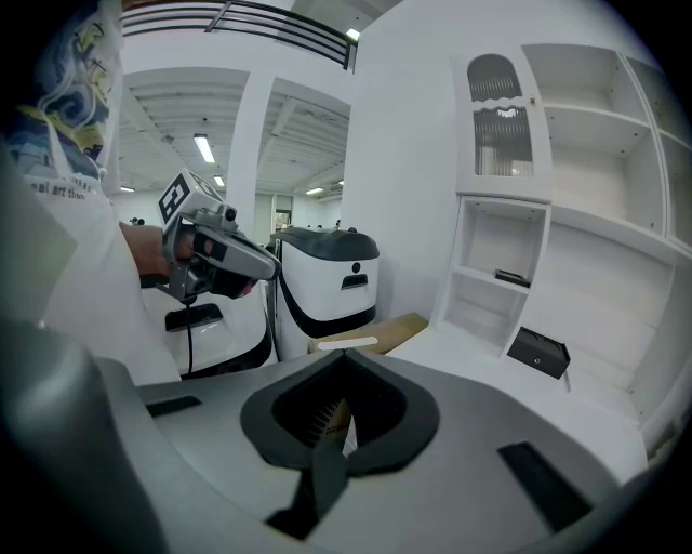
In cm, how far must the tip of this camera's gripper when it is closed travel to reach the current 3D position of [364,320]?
83.9

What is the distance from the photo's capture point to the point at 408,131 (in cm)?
78.7

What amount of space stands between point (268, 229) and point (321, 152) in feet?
6.951

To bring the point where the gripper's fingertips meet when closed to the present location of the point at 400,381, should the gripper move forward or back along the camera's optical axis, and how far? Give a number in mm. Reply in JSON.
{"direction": "back", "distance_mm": 39}

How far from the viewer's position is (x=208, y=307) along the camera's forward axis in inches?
14.96

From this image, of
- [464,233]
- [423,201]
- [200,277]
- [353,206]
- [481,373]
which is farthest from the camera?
[353,206]

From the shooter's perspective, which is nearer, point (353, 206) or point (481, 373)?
point (481, 373)

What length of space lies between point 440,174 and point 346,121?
189.8 cm

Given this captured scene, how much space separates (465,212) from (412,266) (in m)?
0.478

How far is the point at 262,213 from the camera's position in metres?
3.483

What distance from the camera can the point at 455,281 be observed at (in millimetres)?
565

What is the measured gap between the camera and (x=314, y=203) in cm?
390.7

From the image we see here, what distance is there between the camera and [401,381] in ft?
0.222

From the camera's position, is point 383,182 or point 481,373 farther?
point 383,182

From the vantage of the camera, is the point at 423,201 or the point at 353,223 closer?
the point at 423,201

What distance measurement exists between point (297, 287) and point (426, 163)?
0.933 meters

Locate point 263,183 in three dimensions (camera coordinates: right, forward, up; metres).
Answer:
(-2.018, 3.420, 2.193)

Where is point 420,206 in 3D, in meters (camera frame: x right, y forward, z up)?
(0.404, 0.823, 0.375)

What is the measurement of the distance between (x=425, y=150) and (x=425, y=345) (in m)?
0.966

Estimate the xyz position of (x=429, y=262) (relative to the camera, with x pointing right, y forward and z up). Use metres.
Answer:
(0.440, 0.813, 0.062)

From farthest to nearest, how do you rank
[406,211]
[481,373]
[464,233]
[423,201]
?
[406,211] > [423,201] > [464,233] > [481,373]

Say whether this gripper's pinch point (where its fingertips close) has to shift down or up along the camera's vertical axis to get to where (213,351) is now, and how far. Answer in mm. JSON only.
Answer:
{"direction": "down", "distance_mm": 182}

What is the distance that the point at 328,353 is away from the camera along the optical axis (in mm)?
98

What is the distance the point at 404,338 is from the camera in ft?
2.142

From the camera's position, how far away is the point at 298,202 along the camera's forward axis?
12.360 ft

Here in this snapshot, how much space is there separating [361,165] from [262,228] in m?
3.202

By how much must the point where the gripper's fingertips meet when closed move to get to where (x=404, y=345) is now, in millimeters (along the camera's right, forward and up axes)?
(192, 375, -175)
